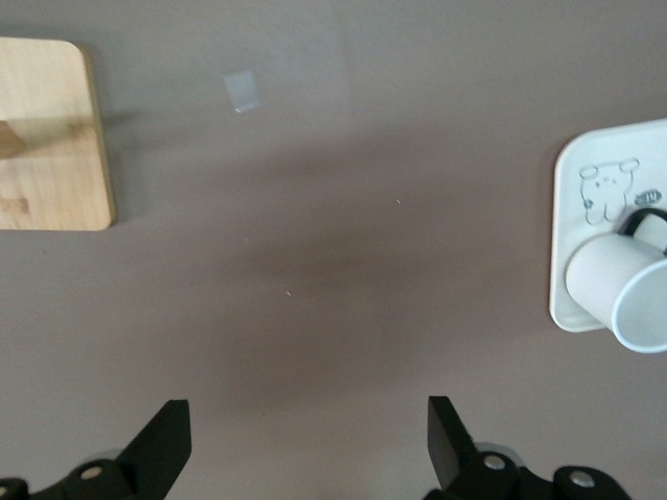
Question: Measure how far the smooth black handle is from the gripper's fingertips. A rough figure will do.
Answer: 394 mm.

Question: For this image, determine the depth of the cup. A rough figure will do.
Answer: Somewhere near 365 mm.

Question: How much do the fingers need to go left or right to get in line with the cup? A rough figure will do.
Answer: About 266 mm to the right.

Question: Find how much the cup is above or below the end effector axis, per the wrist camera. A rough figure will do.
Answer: 29 mm up.

